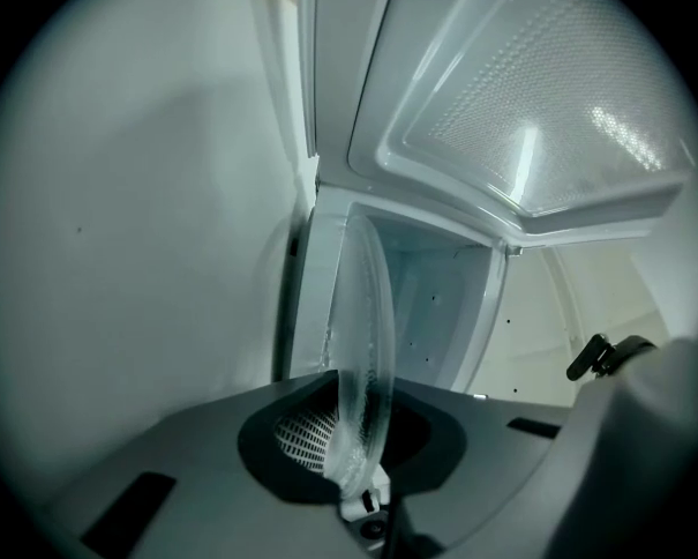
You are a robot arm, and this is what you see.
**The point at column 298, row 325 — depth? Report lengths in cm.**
around 14.6 centimeters

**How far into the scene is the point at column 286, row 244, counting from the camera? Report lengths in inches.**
around 5.9 inches

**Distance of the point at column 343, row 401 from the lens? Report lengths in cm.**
around 10.1 centimeters

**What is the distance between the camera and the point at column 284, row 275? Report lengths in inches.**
around 6.1 inches

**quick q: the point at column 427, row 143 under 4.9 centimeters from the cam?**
no

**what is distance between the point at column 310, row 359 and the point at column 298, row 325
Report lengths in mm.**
around 36 millimeters

